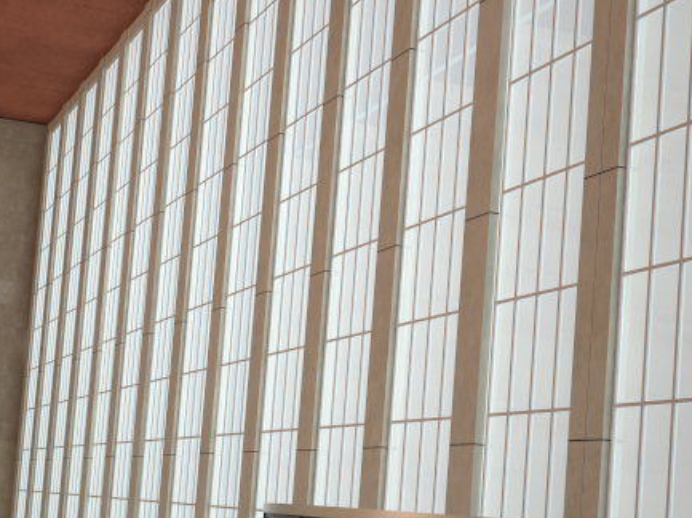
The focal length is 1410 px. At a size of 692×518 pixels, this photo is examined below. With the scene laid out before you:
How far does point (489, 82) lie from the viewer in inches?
882

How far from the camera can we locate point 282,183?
102 ft

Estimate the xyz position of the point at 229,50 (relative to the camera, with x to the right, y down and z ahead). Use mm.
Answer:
(-2995, -5284, 36467)

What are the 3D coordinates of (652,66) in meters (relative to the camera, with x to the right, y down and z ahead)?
(3.83, -2.39, 18.62)

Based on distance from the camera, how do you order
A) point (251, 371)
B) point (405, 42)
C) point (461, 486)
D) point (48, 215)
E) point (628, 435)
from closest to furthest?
point (628, 435) → point (461, 486) → point (405, 42) → point (251, 371) → point (48, 215)

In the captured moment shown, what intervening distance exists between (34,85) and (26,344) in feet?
36.6

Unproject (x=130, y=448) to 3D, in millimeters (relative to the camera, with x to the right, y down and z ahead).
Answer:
(-6294, 5524, 40742)

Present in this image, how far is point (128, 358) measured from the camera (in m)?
42.1

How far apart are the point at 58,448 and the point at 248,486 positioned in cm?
2207

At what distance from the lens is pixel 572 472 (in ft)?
61.0

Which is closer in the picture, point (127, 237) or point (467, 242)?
point (467, 242)

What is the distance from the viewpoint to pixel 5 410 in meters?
58.0

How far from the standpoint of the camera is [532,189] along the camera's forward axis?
20980mm

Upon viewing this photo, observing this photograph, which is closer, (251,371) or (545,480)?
(545,480)

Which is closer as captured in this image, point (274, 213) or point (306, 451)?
point (306, 451)

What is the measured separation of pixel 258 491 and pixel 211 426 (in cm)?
360

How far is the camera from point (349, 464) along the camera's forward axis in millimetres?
25713

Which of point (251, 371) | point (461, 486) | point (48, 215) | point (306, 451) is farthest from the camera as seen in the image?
point (48, 215)

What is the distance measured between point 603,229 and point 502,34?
4694 mm

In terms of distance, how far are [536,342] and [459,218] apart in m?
3.44

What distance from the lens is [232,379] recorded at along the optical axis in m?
32.7

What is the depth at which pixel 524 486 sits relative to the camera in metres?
19.9

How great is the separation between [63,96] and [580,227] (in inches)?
1568
